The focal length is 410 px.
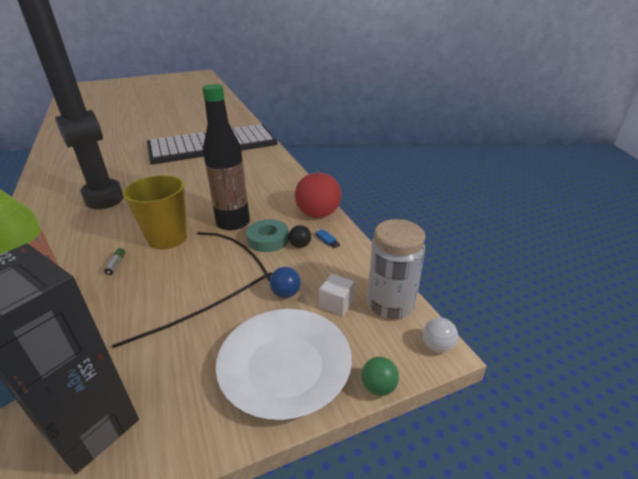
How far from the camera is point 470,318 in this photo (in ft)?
5.37

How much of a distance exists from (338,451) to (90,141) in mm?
1042

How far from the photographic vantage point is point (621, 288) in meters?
1.77

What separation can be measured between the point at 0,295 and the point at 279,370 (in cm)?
26.9

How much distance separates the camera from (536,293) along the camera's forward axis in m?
1.75

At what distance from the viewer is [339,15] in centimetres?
261.1

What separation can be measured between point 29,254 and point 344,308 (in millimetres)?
341

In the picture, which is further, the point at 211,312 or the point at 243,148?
the point at 243,148

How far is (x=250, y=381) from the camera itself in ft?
1.45

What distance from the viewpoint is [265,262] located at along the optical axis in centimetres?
62.3

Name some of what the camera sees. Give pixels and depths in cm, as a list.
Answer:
- ball [285, 282]: 53.0 cm
- plug [327, 238]: 66.0 cm
- cup [161, 213]: 60.7 cm
- box [58, 359]: 31.5 cm

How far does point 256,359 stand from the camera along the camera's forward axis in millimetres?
467

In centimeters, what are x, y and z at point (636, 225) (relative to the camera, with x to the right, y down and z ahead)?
(171.3, -7.5, 218.4)

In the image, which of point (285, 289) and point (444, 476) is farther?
point (444, 476)

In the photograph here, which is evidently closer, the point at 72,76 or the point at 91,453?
the point at 91,453

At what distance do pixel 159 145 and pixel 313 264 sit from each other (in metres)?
0.58

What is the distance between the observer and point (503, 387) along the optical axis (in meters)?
1.37

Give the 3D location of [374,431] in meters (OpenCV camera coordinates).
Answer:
(0.171, 0.591, 1.249)
